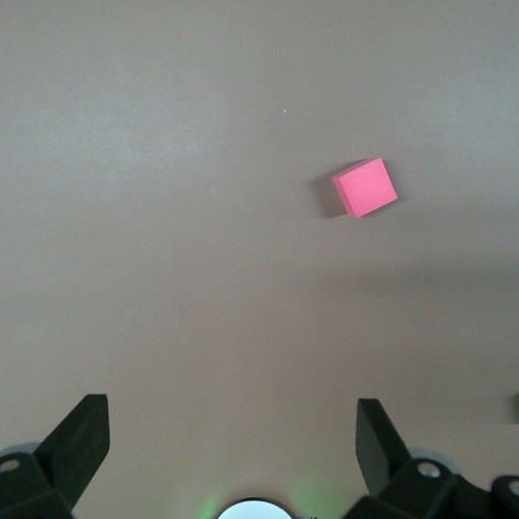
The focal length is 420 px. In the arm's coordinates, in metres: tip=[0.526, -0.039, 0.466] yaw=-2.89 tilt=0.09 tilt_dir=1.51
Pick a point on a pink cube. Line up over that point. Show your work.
Pink cube: pixel (363, 185)
Spot straight below the gripper: (261, 248)
Gap right in the image ≈ 0.135 m
Gap up in the image ≈ 0.089 m
Image right, in the arm's axes = (cos(yaw), sin(yaw)) = (cos(-2.89), sin(-2.89)) = (-0.969, -0.249)
Image up, in the arm's axes = (-sin(yaw), cos(yaw)) = (0.249, -0.969)
Move = gap right * image right + gap up * image up = 0.135 * (-0.969, -0.249) + 0.089 * (0.249, -0.969) = (-0.109, -0.120) m
New position = tip + move = (0.526, -0.039) + (-0.109, -0.120) = (0.417, -0.159) m
Distance to move = sqrt((-0.109)^2 + (-0.120)^2) = 0.162 m
Lined up before the move (within 0.02 m)? 0.162 >= 0.02, so no
